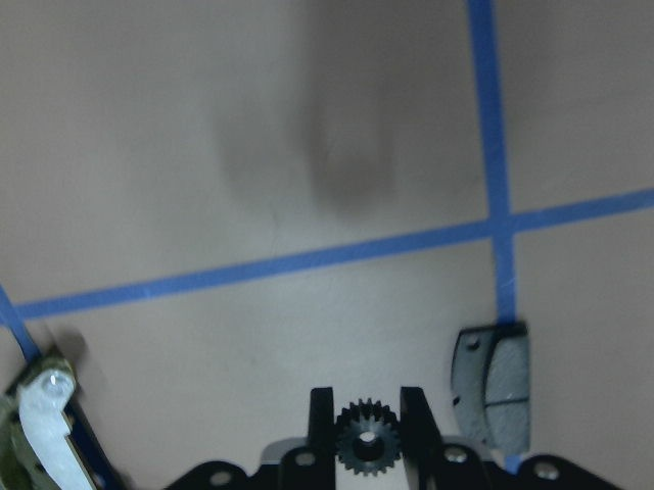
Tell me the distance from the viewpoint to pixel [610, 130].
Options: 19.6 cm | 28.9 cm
19.6 cm
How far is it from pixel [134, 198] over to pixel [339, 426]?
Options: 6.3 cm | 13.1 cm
13.1 cm
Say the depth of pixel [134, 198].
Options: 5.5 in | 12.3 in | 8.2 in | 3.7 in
8.2 in
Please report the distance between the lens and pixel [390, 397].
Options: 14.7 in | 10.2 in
10.2 in
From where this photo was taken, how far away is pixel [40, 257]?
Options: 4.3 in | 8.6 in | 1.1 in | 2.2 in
8.6 in
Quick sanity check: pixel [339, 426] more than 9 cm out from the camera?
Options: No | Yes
Yes
